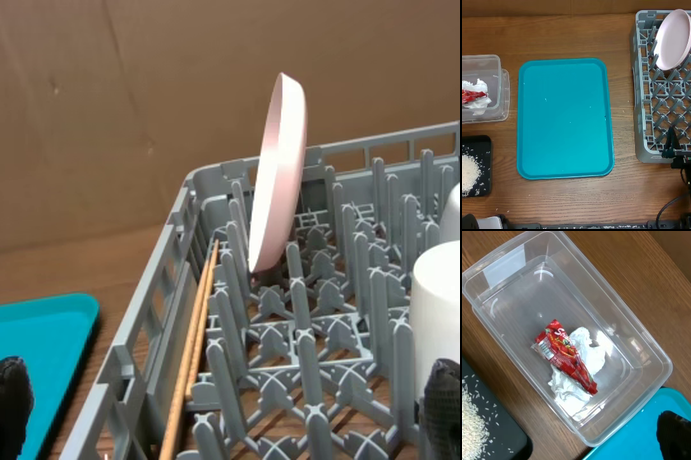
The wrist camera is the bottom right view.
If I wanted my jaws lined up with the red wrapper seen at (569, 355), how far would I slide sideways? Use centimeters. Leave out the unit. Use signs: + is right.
1.4

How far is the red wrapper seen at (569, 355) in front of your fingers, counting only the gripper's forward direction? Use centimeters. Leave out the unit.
22.4

